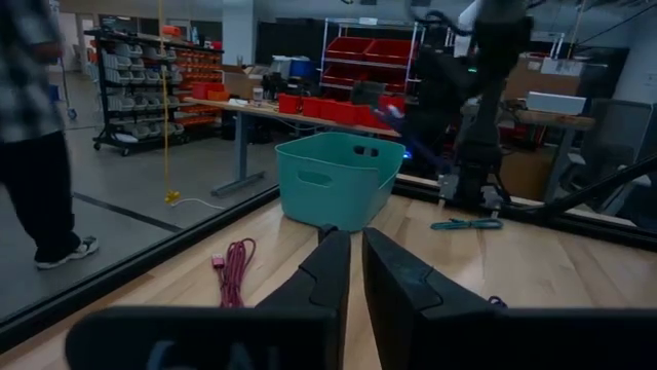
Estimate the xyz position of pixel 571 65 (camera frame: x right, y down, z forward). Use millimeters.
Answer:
(1518, -776, 2074)

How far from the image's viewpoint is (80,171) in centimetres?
305.1

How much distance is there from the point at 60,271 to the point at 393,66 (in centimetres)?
345.4

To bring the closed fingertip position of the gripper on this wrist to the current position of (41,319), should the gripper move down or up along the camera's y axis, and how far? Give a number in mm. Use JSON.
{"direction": "down", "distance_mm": 103}

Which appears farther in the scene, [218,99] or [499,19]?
[218,99]

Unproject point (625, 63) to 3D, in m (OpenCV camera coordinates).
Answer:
(3.266, -1.384, 3.643)

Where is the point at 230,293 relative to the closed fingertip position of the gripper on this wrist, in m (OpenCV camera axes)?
(-0.122, 0.098, 0.261)

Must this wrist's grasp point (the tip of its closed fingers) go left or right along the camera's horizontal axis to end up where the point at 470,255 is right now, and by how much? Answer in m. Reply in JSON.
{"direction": "right", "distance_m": 0.212}

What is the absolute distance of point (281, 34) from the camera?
14.745ft

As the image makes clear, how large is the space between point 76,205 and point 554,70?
341.2 cm

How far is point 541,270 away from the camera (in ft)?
1.651

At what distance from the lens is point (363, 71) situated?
4.158 meters

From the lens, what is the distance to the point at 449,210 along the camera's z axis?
708mm

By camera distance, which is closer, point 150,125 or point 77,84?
point 150,125

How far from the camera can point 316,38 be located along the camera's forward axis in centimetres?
439.0

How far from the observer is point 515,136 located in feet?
7.669

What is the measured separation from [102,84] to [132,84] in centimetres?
30.6

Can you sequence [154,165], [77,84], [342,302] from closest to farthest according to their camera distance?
[342,302] < [154,165] < [77,84]

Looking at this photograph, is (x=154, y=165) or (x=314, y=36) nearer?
(x=154, y=165)

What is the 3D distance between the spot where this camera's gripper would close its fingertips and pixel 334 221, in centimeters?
43.2

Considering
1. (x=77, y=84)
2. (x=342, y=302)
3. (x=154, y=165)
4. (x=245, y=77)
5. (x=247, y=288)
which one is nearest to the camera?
(x=342, y=302)

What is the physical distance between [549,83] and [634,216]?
917mm

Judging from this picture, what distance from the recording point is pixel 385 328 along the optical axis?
0.082 metres

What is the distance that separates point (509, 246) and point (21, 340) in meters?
0.650

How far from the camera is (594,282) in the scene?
48.6 centimetres

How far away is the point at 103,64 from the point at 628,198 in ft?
15.492

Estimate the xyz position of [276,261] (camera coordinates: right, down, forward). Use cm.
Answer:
(-7.4, 10.0, 45.3)
